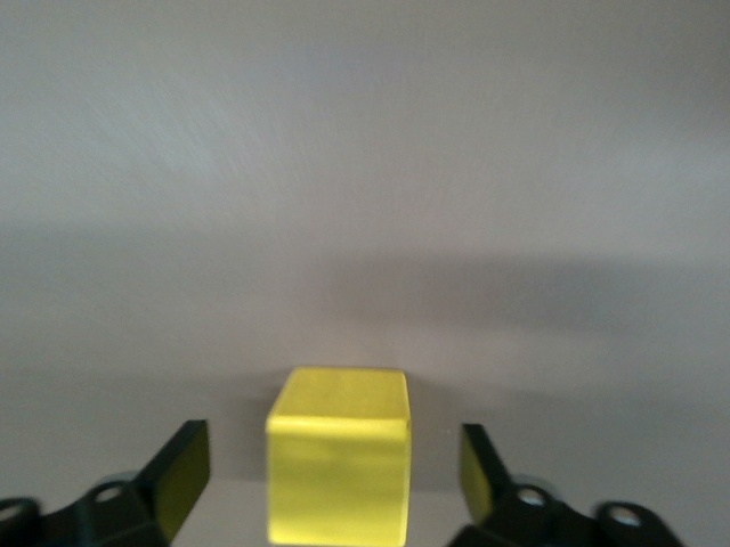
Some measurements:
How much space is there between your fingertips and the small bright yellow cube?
around 14 millimetres
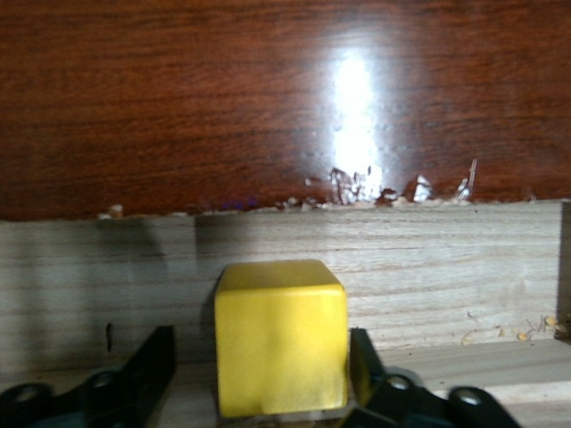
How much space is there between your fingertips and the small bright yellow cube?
around 43 millimetres
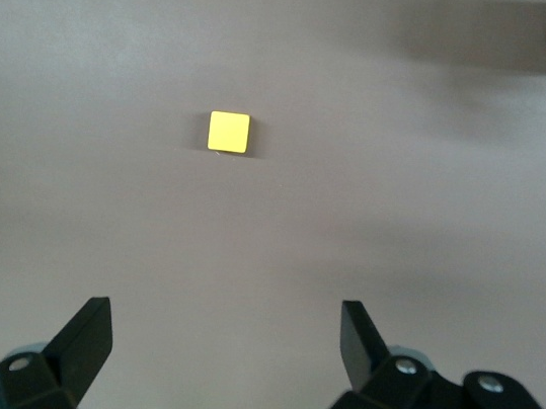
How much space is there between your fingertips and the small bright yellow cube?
around 369 millimetres
